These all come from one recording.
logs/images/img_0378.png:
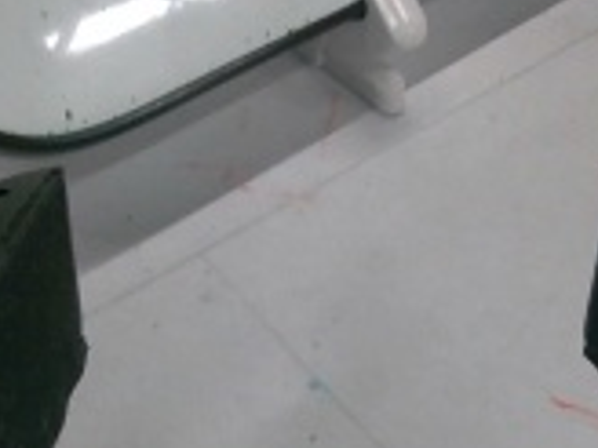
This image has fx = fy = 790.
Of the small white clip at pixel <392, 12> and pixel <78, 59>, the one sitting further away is the small white clip at pixel <392, 12>.
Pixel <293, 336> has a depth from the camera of 0.173 m.
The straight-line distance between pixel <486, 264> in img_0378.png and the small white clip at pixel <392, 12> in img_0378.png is 0.066 m.
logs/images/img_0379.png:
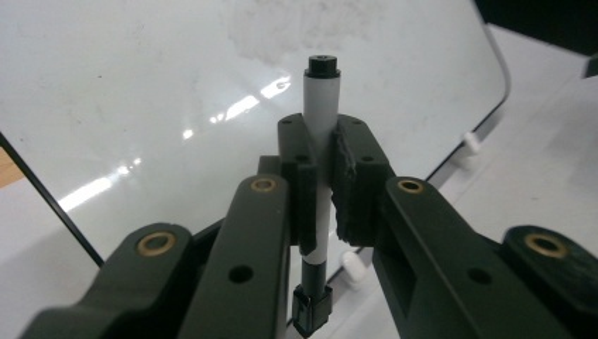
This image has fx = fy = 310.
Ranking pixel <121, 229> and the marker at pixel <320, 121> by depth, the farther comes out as pixel <121, 229>.
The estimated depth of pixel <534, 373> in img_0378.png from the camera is 0.173 m.
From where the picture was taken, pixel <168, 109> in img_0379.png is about 0.171 m away.
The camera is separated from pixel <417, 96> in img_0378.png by 0.230 m.
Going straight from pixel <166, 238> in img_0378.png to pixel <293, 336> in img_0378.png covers 0.040 m.
